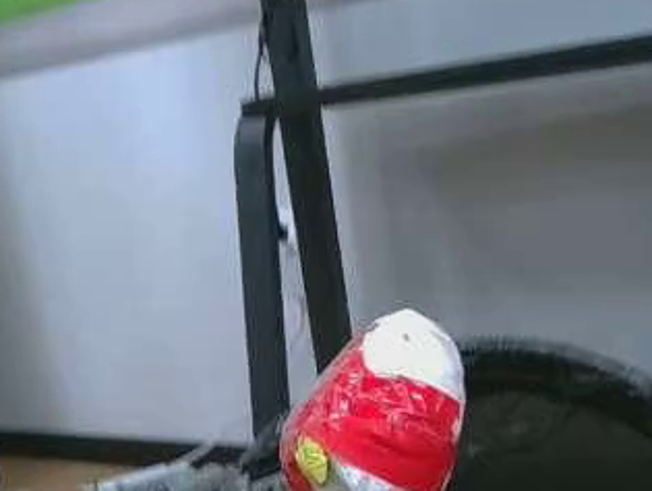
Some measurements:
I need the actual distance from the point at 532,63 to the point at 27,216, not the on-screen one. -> 98 cm
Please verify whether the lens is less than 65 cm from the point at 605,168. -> No
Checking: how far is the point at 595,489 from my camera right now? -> 35 cm
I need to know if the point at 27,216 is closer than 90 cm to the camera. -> No
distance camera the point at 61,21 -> 128 cm
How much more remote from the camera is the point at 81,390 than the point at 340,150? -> 32 cm
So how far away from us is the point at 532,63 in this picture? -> 70 cm
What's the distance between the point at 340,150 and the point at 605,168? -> 35 cm
